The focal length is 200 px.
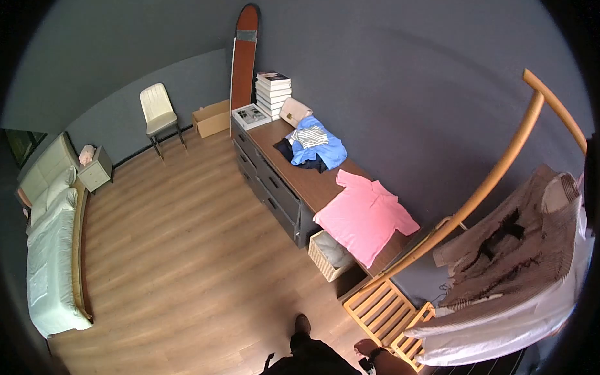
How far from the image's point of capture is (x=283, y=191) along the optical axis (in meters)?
1.125

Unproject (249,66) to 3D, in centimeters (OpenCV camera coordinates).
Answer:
(-40.3, -97.2, 134.3)

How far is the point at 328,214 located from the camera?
897mm

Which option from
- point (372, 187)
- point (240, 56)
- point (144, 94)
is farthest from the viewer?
point (144, 94)

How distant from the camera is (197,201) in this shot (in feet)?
5.465

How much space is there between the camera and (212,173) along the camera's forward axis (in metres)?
1.914

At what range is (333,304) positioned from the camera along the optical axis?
118.0 cm

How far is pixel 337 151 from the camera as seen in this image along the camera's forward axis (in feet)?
3.499

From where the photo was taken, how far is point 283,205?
117.8cm

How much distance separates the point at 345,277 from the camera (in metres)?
1.328

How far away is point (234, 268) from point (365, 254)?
992mm

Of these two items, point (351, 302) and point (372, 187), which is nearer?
point (372, 187)

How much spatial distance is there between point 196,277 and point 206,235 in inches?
15.06

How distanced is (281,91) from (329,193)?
2.625ft

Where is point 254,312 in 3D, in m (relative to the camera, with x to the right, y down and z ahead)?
(-0.308, 0.854, 1.130)

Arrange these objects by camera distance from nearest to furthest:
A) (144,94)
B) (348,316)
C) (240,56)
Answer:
(348,316), (240,56), (144,94)

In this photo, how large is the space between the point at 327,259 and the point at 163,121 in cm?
215.2

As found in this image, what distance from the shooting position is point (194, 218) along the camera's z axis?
5.215 feet

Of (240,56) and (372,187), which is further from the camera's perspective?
(240,56)

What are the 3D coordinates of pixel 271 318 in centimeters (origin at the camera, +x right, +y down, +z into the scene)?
(-18.8, 89.0, 112.3)

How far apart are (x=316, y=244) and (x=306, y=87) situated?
1023 millimetres

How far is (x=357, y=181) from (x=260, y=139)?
665 mm

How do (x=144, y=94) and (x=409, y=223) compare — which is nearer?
(x=409, y=223)
